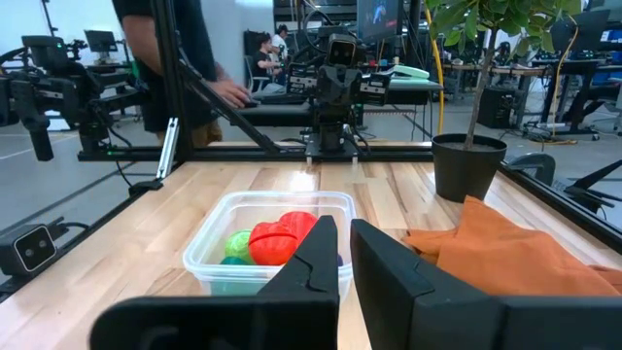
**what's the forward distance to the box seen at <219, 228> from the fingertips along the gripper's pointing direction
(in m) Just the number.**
0.227

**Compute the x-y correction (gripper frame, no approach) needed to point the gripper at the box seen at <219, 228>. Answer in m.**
left: 0.117; down: 0.128

